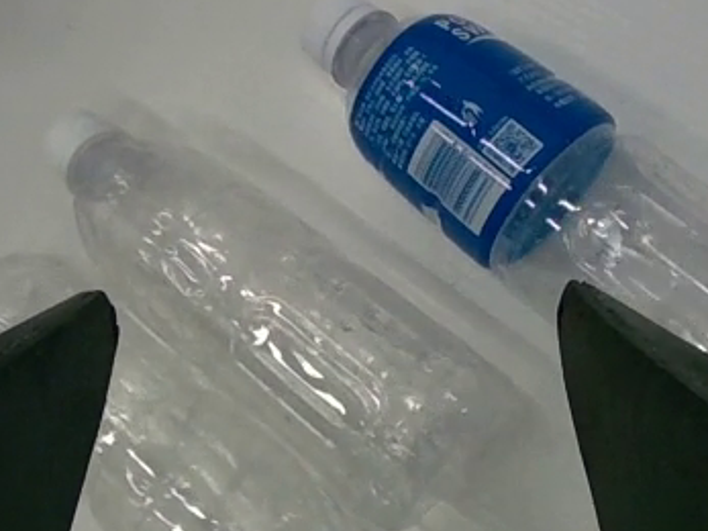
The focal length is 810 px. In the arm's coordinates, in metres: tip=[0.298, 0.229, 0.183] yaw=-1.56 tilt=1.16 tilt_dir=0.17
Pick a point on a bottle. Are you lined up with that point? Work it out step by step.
Bottle: pixel (525, 168)
Spot straight below the gripper: (503, 354)
Error right in the image: about 0.023 m
Error up in the image: about 0.050 m
Image right, in the arm's axes = (cos(yaw), sin(yaw)) = (cos(-1.56), sin(-1.56)) = (0.011, -1.000)
Image up, in the arm's axes = (-sin(yaw), cos(yaw)) = (1.000, 0.011)
Move = error right * image right + error up * image up = 0.023 * (0.011, -1.000) + 0.050 * (1.000, 0.011) = (0.050, -0.022) m
Target = tip + move = (0.298, 0.229) + (0.050, -0.022) = (0.348, 0.207) m
Distance to move = sqrt(0.050^2 + (-0.022)^2) = 0.055 m
Lined up (within 0.02 m)? 0.055 >= 0.02, so no
